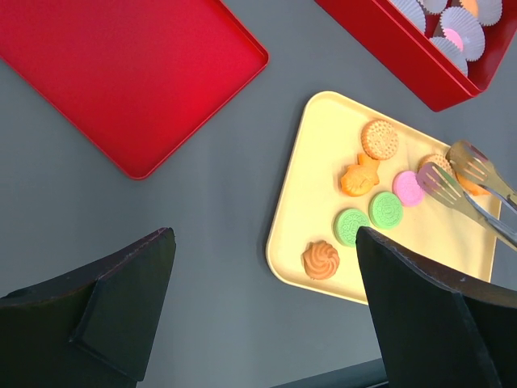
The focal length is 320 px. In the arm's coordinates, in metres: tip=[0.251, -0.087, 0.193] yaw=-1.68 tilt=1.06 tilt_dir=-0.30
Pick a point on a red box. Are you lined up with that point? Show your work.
Red box: at (404, 56)
Going straight down, the gripper lands at: (211, 239)
Gap right in the picture ≈ 0.218 m
Gap up in the picture ≈ 0.214 m
Picture right, in the arm's axes = (cos(yaw), sin(yaw)) = (cos(-1.68), sin(-1.68)) = (-0.109, -0.994)
Picture up, in the arm's axes = (-sin(yaw), cos(yaw)) = (0.994, -0.109)
Move = gap right · picture right + gap up · picture up = 0.218 · (-0.109, -0.994) + 0.214 · (0.994, -0.109) = (0.189, -0.240) m
Target = tip + move = (0.251, -0.087) + (0.189, -0.240) = (0.440, -0.327) m
Distance to move = √(0.189² + (-0.240)²) = 0.305 m
Lined up (within 0.02 m)? 0.305 ≥ 0.02, so no
